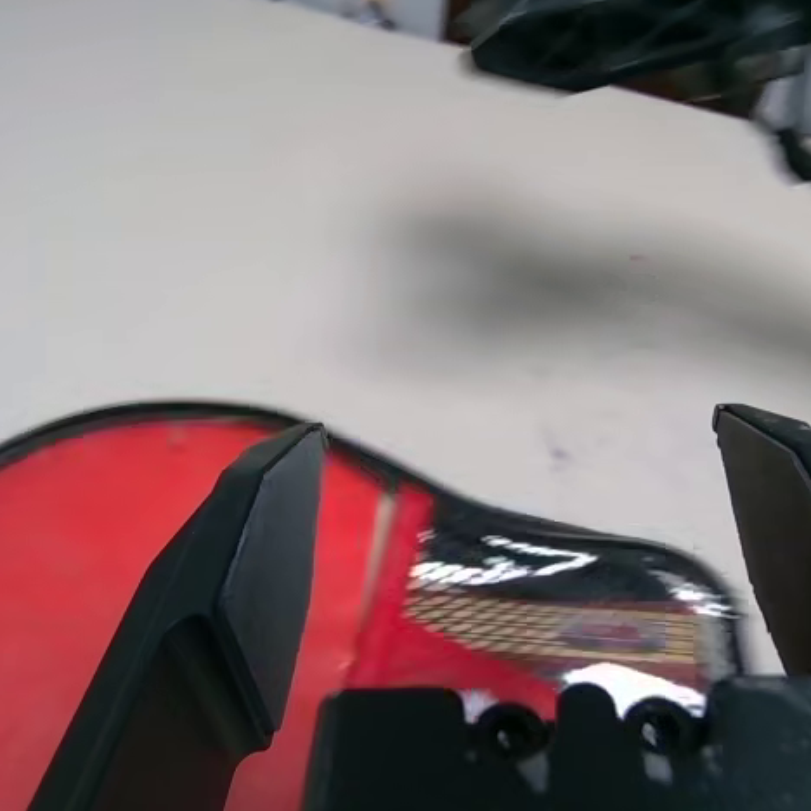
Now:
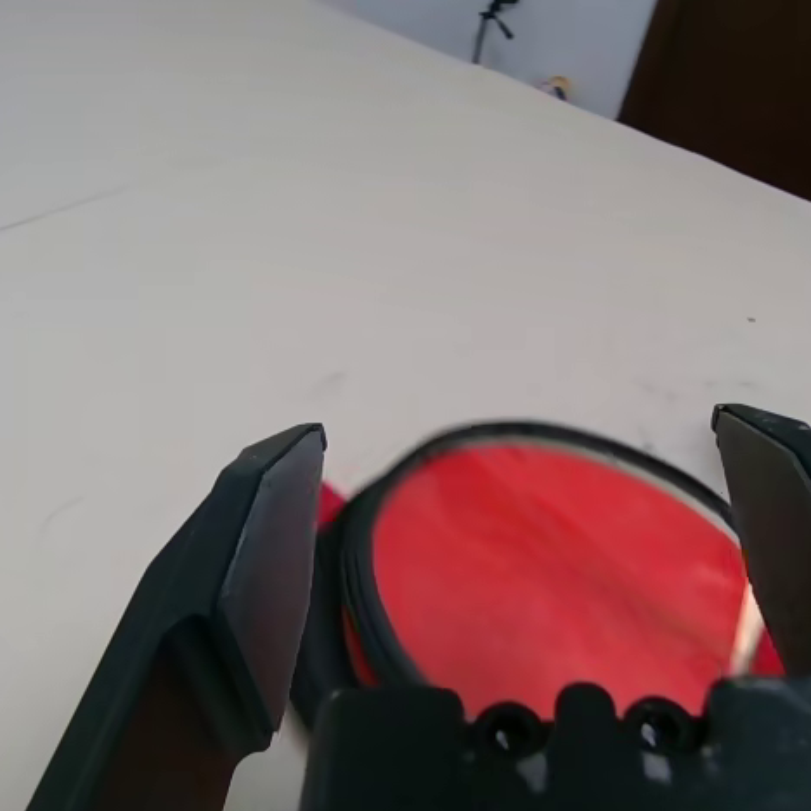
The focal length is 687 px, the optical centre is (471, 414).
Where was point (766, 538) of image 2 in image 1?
on the gripper
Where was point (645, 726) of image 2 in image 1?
on the gripper
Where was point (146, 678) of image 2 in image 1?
on the gripper
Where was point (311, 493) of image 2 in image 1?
on the gripper
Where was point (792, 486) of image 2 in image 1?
on the gripper
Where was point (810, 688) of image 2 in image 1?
on the gripper
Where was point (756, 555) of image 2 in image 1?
on the gripper
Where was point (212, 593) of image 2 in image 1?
on the gripper
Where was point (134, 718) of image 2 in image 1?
on the gripper
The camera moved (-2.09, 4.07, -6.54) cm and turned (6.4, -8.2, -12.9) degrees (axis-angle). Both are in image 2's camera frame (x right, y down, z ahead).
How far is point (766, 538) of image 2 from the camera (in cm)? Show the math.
Match in image 1: it moves with the camera, so can't triangulate
Depth ≈ 10.4 cm
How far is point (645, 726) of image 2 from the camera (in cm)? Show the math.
Match in image 1: it moves with the camera, so can't triangulate
Depth ≈ 6.5 cm
